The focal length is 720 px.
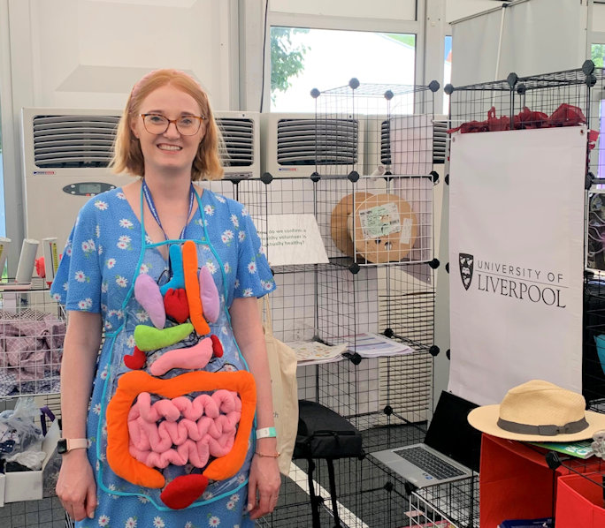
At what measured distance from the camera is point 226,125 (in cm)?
356

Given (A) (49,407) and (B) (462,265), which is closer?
(B) (462,265)

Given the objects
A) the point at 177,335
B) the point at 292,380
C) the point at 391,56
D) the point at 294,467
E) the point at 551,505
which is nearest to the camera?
the point at 177,335

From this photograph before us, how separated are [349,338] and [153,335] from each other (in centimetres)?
175

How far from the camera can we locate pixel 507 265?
2322 millimetres

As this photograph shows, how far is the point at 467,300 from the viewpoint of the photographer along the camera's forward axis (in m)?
2.51

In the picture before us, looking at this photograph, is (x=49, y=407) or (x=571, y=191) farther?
(x=49, y=407)

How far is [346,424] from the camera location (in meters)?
2.61

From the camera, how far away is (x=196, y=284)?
4.72 ft

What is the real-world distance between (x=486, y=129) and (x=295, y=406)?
114 centimetres

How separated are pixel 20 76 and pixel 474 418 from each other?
9.70 ft

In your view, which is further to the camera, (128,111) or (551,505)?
(551,505)

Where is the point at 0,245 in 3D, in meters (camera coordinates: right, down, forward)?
(-0.94, -0.06, 2.25)

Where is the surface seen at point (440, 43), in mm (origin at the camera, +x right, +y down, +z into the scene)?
(909, -1450, 4762)

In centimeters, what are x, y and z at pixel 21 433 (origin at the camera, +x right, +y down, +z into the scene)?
(-87, 53, 224)

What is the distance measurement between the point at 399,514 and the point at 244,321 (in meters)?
1.85

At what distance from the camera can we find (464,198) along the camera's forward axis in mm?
2521

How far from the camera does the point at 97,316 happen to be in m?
1.51

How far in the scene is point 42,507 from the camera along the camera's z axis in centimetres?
333

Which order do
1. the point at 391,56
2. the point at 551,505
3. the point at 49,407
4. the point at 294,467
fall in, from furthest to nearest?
the point at 391,56
the point at 294,467
the point at 49,407
the point at 551,505

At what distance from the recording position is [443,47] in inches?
188

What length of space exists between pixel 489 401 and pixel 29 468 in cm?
149

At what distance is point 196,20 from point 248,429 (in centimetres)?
316
